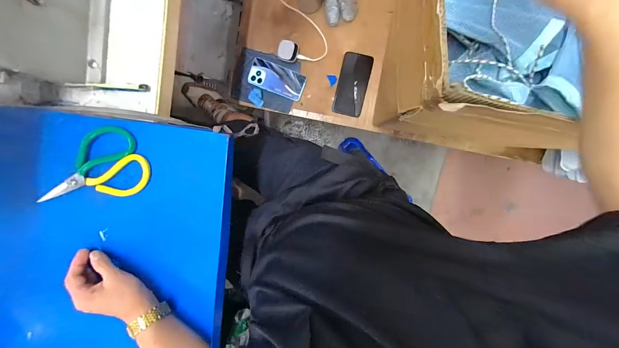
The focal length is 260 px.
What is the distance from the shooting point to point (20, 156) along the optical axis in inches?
15.51

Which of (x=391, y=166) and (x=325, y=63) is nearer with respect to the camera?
(x=325, y=63)

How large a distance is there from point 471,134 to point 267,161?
1.786 feet

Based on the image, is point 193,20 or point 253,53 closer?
point 253,53

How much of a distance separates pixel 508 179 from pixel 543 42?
0.909 m

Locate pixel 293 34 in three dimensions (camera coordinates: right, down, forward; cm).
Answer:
(-4.7, -41.3, 78.1)

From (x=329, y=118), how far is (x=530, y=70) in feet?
1.619

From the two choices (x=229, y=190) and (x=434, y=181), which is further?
(x=434, y=181)

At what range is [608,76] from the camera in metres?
0.236

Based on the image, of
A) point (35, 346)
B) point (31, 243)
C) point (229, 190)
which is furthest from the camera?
point (35, 346)

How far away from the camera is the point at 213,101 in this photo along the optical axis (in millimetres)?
1009

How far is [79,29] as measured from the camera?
381 mm

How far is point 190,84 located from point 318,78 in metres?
0.527

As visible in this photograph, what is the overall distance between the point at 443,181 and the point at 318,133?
59.4cm

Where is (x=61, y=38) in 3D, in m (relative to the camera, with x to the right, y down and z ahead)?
(-0.337, -0.185, 0.359)

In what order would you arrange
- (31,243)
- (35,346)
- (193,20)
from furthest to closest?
1. (193,20)
2. (35,346)
3. (31,243)

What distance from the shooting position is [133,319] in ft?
1.313

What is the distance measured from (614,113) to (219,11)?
1.313m

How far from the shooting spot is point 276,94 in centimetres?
80.0

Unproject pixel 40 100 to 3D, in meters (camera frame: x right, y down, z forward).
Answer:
(-0.423, -0.116, 0.416)

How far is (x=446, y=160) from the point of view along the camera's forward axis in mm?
1157

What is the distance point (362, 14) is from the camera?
0.747 metres

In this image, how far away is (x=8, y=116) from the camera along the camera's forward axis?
35.7cm
